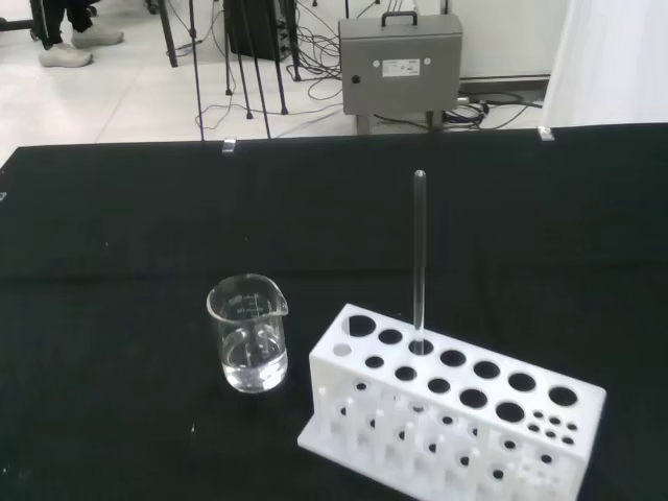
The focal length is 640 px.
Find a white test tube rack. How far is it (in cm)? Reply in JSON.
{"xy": [452, 413], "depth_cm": 49.5}
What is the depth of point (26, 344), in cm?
69.1
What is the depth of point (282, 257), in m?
0.792
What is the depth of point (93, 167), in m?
0.985
